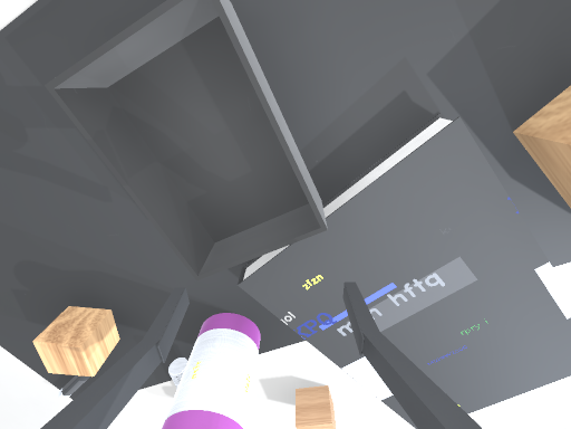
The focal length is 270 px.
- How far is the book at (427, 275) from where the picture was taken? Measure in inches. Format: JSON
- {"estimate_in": 6.4}
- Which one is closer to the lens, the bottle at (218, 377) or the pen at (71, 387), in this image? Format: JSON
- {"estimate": "bottle"}
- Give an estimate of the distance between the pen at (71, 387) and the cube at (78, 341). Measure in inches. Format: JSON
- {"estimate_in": 4.1}
